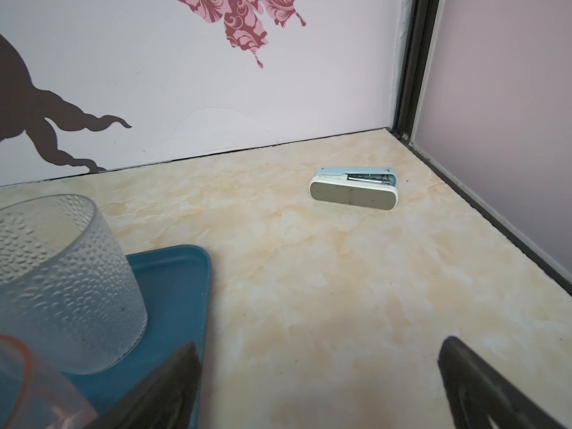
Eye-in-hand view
<question>How far does the arm still need to advance before the fingertips are even with the small white stapler at (354, 189)? Tell me briefly.</question>
<answer>21.7 centimeters in the pointing direction.</answer>
<question>gripper axis vs the small white stapler at (354, 189): inside 3 centimeters?</question>
<answer>no</answer>
